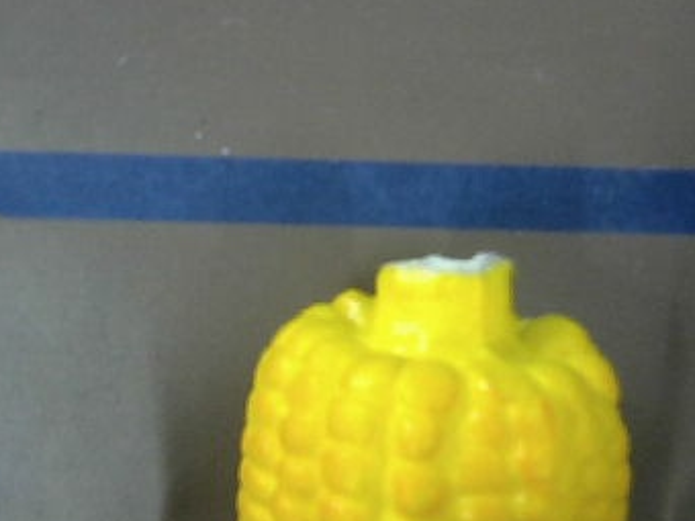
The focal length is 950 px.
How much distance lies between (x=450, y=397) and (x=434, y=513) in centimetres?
1.3

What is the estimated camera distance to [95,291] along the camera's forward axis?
0.475 feet

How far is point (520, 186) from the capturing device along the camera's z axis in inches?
5.71

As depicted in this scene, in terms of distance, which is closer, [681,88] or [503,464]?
[503,464]

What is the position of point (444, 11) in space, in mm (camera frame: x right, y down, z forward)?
(14, -36, 140)

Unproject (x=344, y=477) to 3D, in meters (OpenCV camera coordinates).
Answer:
(0.000, 0.025, 0.110)

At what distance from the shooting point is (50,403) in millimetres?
148

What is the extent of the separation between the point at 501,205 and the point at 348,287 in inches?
1.04

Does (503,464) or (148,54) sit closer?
(503,464)

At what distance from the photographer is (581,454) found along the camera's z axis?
0.376 ft

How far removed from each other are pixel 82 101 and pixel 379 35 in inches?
1.76

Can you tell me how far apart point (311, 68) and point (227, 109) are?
1.4 centimetres

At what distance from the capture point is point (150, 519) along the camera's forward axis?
0.15m

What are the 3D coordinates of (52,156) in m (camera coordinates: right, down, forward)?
(-0.044, -0.016, 0.141)

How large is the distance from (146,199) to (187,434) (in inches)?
1.49

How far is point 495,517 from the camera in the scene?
10.9 cm

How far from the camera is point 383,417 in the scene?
0.11m

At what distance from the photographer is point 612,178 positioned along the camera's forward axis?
0.14m

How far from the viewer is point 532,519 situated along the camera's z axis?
0.362 ft

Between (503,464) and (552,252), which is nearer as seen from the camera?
(503,464)

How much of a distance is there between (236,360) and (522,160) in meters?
0.05
